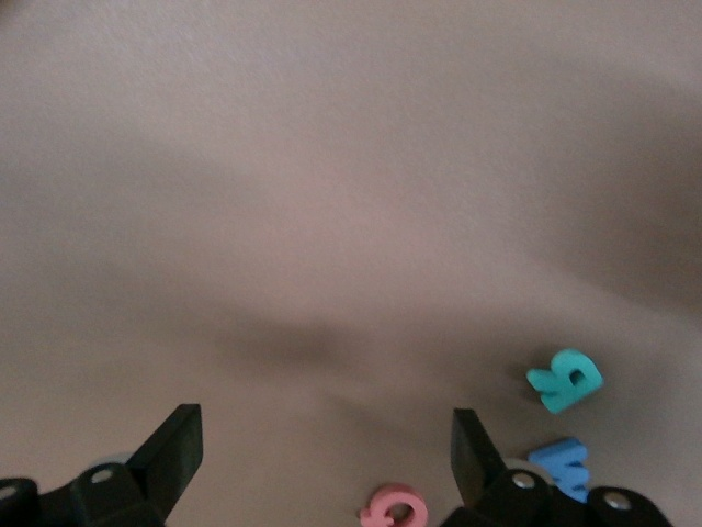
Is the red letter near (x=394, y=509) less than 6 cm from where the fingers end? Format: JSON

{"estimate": false}

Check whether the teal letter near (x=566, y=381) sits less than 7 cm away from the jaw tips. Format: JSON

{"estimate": false}

